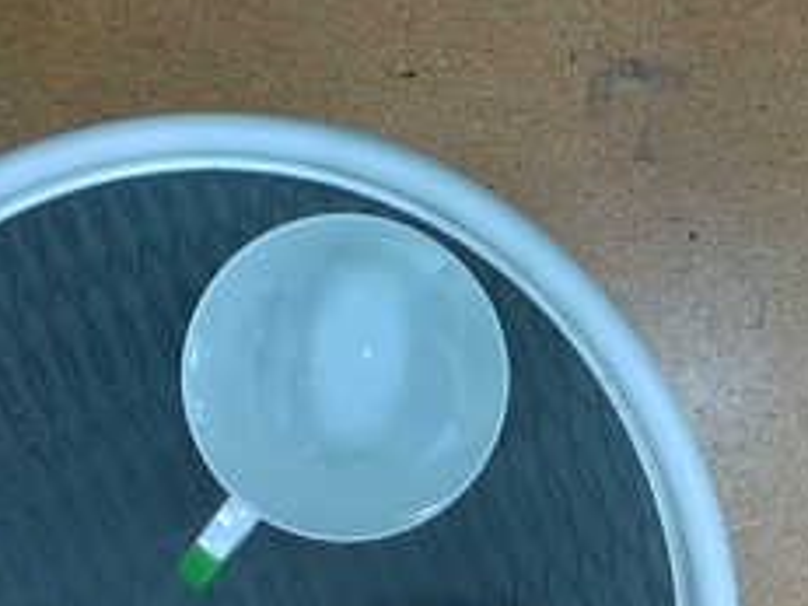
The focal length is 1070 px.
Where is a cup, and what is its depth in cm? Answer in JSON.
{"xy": [348, 362], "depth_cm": 30.7}
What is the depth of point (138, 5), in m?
0.504
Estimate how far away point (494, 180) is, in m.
0.494
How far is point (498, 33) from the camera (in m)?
0.498
